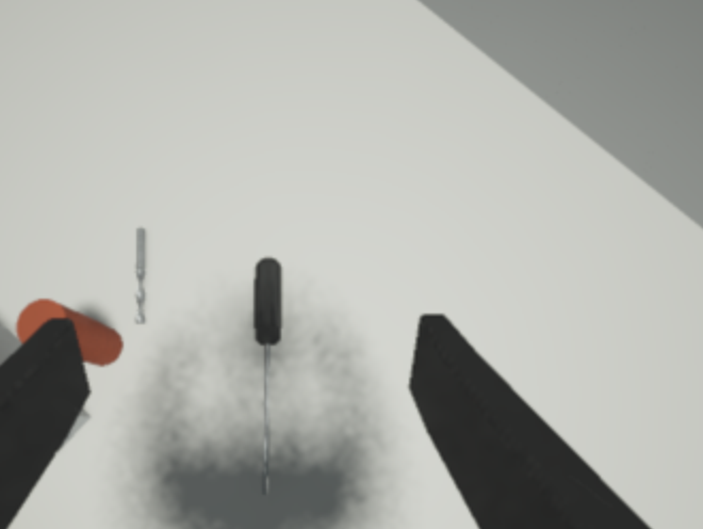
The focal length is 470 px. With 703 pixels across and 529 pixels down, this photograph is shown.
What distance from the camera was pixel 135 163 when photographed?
1.057 ft

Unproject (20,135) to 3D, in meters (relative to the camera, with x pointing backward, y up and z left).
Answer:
(-0.324, 0.096, 0.245)

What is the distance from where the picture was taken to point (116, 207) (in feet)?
1.017

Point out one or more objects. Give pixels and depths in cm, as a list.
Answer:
- screwdriver (267,333): 27.2 cm
- cylinder (90,333): 23.7 cm

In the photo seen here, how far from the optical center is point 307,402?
27.7cm

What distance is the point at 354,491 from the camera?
0.860ft

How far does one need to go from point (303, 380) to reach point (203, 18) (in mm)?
285

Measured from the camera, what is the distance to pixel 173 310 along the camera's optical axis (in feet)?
0.949

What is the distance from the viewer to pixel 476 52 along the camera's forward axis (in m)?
0.365

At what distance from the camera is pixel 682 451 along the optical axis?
11.17 inches

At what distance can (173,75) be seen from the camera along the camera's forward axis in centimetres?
34.7

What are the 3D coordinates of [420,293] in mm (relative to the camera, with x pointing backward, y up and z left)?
(-304, -19, -41)
